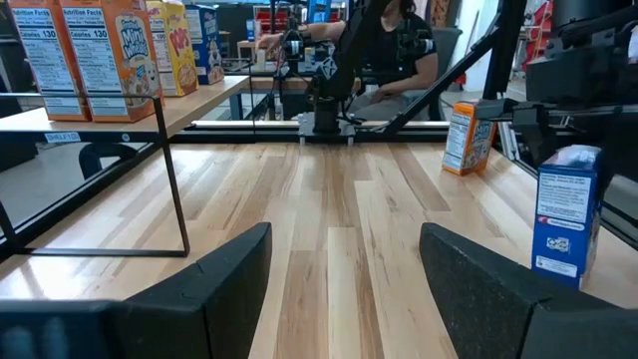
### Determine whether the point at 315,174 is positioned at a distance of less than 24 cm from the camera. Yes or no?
no

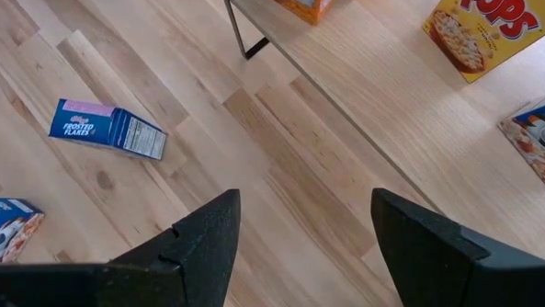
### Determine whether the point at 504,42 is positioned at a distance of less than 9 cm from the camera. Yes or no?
no

